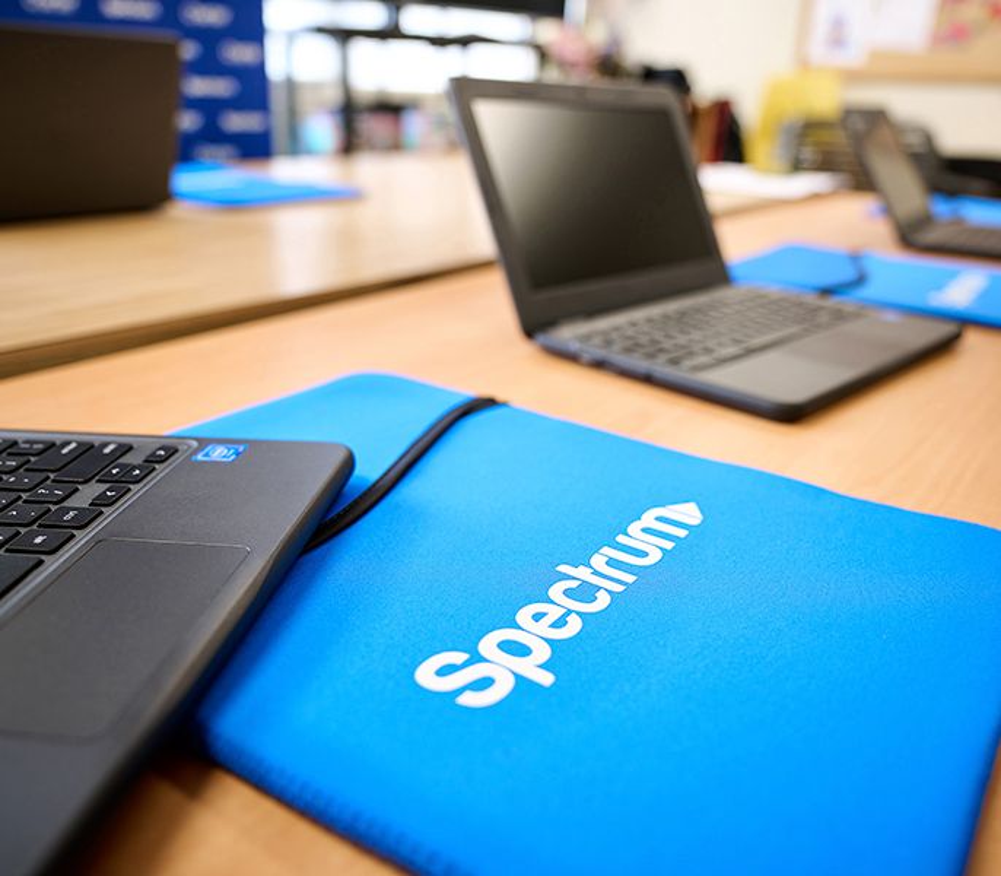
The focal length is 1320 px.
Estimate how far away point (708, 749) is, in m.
0.54
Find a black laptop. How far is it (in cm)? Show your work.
Pixel: (654, 254)
Opposite edges: (453, 92), (842, 394)
Apparent size = √((842 - 453)² + (394 - 92)²) = 492 px
True size ≈ 34.2 cm
Depth = focal length × true size / apparent size = 1320 × 34.2 / 492 = 91.8 cm
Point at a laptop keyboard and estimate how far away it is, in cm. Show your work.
Pixel: (717, 326)
Opposite edges: (577, 340), (860, 308)
Apparent size = √((860 - 577)² + (340 - 308)²) = 285 px
True size ≈ 19.4 cm
Depth = focal length × true size / apparent size = 1320 × 19.4 / 285 = 89.9 cm
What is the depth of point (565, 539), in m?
0.64
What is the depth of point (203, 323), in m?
0.90
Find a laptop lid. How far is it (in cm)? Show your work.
Pixel: (587, 196)
Opposite edges: (473, 79), (680, 292)
Apparent size = √((680 - 473)² + (292 - 79)²) = 297 px
True size ≈ 21.2 cm
Depth = focal length × true size / apparent size = 1320 × 21.2 / 297 = 94.2 cm
